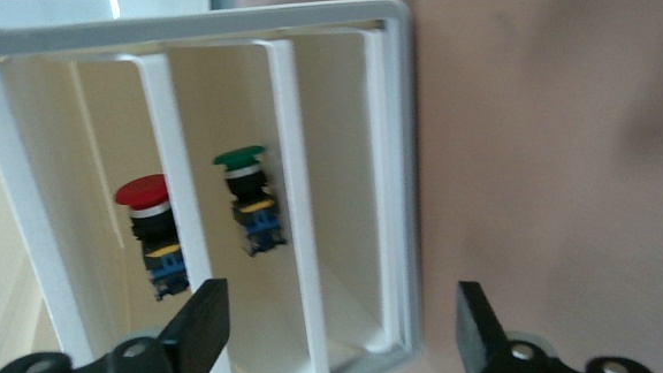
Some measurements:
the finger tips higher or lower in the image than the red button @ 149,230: Lower.
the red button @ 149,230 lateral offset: Left 13.8 cm.
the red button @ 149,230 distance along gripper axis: 13.4 cm.
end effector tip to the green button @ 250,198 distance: 19.4 cm.
